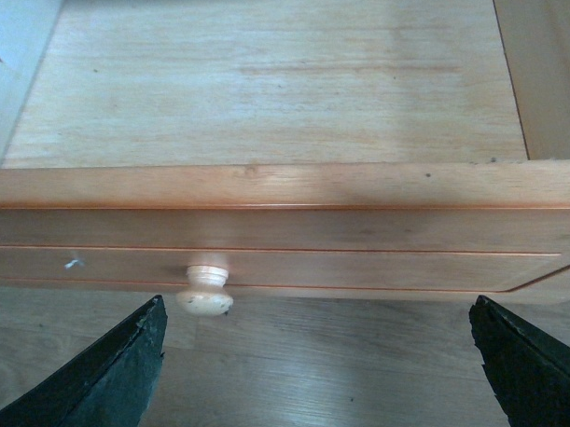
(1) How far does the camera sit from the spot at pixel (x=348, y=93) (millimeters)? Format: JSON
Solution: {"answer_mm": 238}
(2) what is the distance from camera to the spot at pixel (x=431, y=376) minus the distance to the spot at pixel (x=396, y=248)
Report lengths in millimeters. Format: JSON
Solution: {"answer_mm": 302}
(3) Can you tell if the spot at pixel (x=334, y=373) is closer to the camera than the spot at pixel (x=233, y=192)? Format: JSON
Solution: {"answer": false}
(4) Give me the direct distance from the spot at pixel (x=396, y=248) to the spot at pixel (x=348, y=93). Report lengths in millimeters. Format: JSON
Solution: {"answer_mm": 142}
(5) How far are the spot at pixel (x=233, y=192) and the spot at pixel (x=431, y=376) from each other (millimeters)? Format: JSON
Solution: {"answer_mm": 423}
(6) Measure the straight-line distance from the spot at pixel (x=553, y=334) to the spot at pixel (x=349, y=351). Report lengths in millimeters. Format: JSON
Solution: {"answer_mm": 239}
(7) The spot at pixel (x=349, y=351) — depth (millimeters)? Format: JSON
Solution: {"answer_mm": 450}
